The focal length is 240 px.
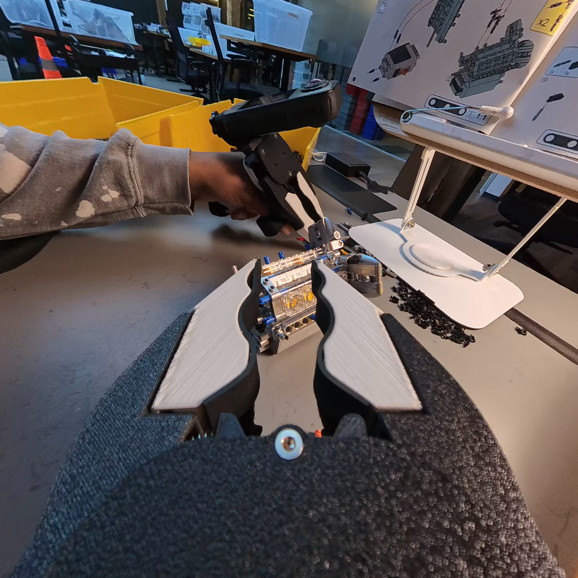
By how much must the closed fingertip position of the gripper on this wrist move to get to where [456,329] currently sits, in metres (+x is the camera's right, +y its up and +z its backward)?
(0.188, -0.060, -0.119)

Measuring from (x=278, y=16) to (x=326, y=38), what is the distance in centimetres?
253.1

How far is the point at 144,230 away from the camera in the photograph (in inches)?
12.48

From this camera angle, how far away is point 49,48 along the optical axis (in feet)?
6.062

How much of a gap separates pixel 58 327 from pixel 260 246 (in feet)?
0.722

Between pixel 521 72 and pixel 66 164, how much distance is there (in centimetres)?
42.7

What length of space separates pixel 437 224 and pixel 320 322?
1.592ft

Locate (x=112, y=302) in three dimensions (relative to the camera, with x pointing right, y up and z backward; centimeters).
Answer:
(-16.7, -1.3, -23.0)

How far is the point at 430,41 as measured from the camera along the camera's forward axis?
244mm

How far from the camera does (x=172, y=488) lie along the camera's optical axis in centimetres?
4.5

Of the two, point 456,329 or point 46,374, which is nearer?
point 46,374

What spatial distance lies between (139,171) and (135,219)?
0.097 m

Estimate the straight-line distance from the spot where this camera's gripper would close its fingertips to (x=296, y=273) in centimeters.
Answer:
4.5

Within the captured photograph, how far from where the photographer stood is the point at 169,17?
10.761 feet

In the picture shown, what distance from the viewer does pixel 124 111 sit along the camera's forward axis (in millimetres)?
511

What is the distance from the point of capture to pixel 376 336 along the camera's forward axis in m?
0.085

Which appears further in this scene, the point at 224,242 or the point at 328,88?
the point at 224,242

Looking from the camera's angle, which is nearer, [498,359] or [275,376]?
[275,376]

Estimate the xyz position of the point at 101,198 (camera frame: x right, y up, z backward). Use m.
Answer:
(-0.192, 0.093, -0.249)

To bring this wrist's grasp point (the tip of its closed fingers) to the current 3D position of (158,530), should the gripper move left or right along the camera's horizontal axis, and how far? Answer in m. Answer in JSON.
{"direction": "left", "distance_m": 0.022}

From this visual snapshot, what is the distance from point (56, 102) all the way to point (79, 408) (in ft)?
1.727

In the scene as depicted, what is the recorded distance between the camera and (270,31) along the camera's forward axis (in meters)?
2.597

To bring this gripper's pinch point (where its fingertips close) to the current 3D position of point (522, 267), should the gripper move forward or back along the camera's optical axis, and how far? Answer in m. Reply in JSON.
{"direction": "forward", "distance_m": 0.252}

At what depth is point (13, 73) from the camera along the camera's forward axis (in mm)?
1980

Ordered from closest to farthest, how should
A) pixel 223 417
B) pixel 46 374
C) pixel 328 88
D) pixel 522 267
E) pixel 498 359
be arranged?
pixel 223 417 → pixel 46 374 → pixel 328 88 → pixel 498 359 → pixel 522 267

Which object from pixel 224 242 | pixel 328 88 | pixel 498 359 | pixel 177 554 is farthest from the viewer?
pixel 224 242

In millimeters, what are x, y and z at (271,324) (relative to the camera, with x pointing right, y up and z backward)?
(-13, -27, -183)
